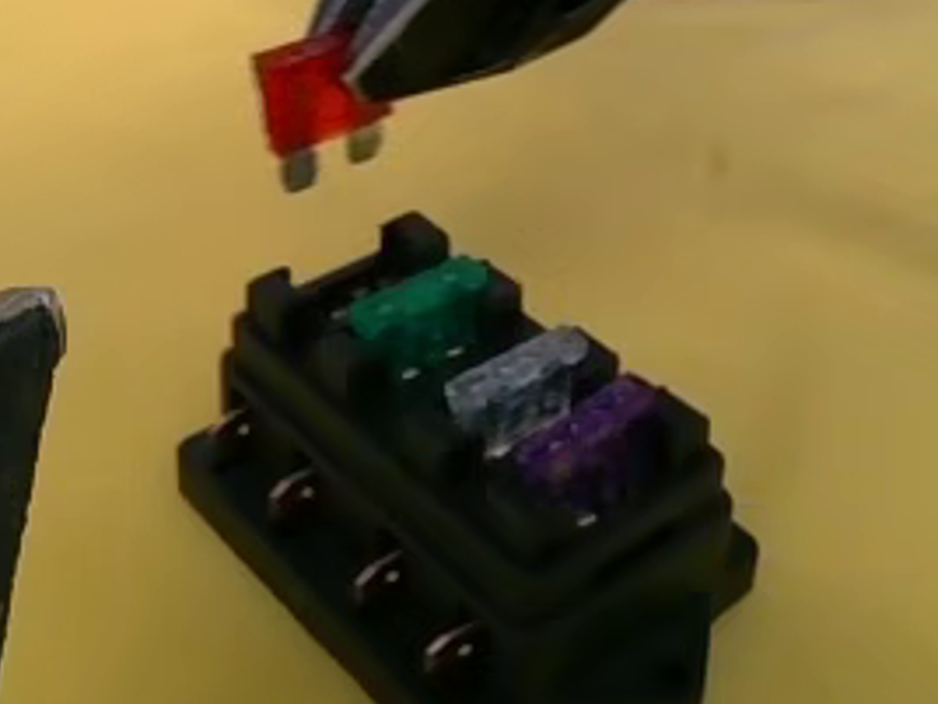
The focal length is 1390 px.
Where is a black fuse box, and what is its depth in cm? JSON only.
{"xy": [523, 597], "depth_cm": 15.3}
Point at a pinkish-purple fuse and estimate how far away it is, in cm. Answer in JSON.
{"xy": [586, 457], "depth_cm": 15.6}
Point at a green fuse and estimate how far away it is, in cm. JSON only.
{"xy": [421, 316], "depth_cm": 17.5}
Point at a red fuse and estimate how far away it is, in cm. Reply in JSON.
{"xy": [313, 106], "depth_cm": 16.7}
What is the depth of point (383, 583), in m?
0.170
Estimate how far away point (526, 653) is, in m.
0.154
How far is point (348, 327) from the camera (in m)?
0.177
